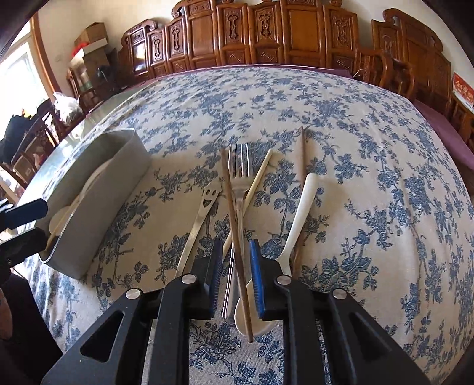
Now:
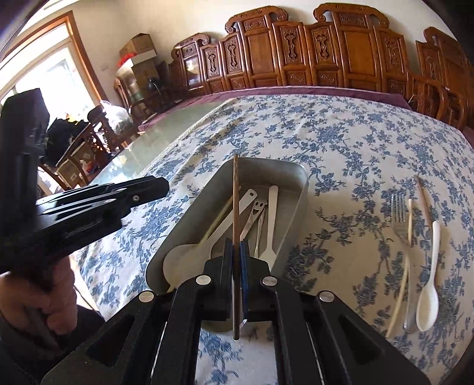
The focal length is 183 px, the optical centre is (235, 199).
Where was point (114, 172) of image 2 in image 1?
[51, 161]
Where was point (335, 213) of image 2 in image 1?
[170, 171]
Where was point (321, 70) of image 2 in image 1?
[260, 48]
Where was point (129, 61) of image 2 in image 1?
[81, 51]
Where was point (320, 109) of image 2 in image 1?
[224, 79]
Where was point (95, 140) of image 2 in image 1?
[47, 133]
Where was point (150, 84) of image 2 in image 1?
[99, 73]
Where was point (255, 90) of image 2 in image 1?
[192, 71]
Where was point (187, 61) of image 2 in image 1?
[135, 47]
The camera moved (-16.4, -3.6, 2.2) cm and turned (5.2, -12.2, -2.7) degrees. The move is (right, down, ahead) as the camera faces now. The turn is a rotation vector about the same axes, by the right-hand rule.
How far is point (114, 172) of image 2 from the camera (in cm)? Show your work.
Same point in image 1: (51, 161)
Lens distortion: too large to triangulate
Estimated depth ≈ 54.3 cm
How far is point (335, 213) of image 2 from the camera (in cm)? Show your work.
Same point in image 1: (170, 171)
Lens distortion: too large to triangulate
Estimated depth ≈ 21.3 cm
